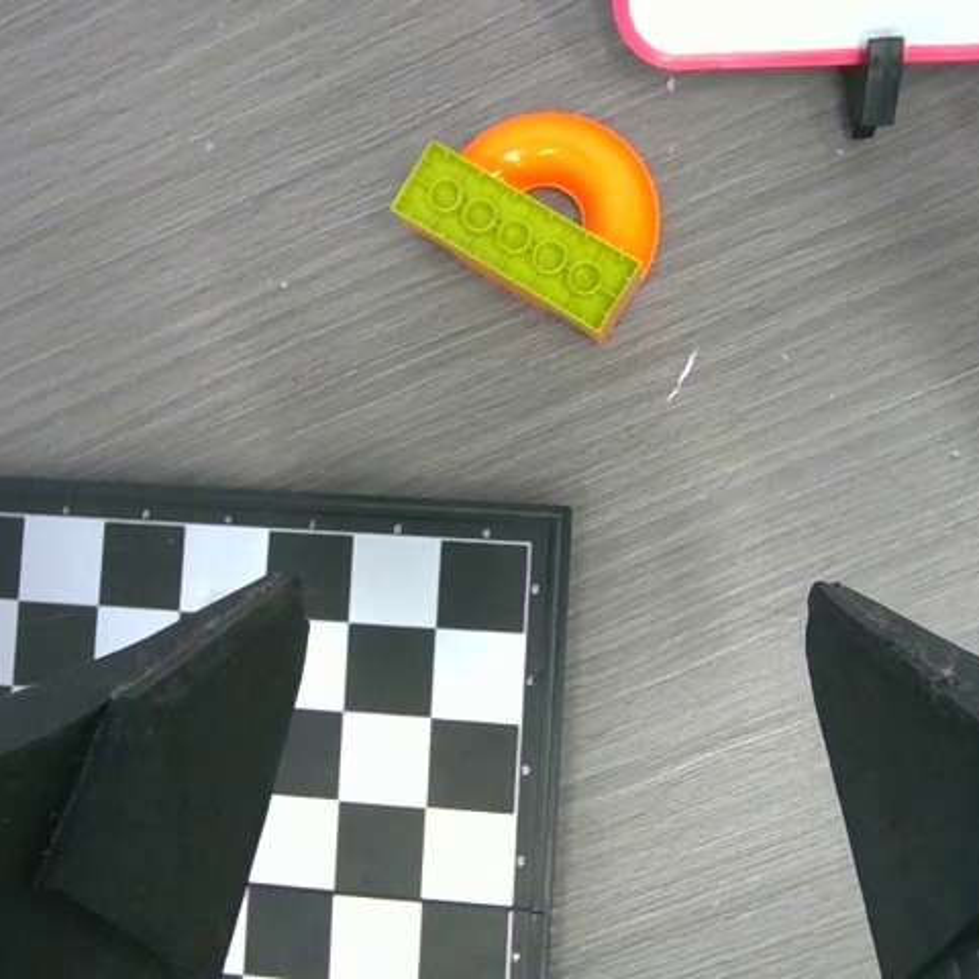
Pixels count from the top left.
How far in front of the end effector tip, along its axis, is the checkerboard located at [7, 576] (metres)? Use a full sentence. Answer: The approach depth from the fingertips to the checkerboard located at [7, 576] is about 0.127 m.
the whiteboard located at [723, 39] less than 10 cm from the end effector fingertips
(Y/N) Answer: N
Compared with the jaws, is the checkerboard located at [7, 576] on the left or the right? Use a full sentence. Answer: To reach the checkerboard located at [7, 576], the hand has to go left.
